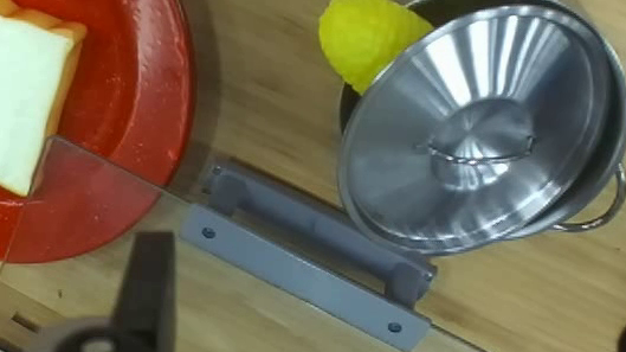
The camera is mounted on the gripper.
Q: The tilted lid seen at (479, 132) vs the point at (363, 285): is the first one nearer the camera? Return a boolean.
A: true
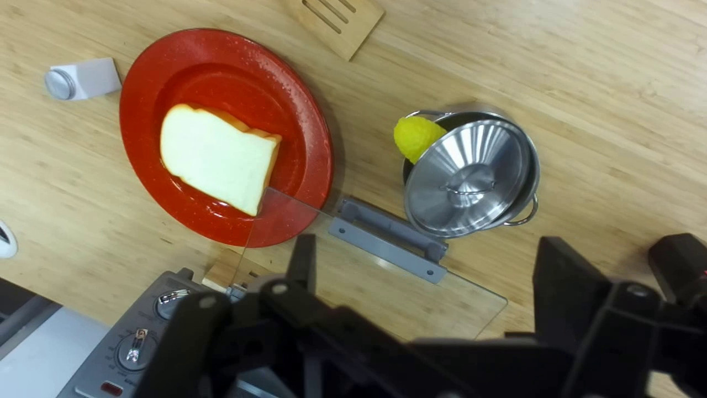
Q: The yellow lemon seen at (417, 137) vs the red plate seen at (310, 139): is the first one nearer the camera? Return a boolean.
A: true
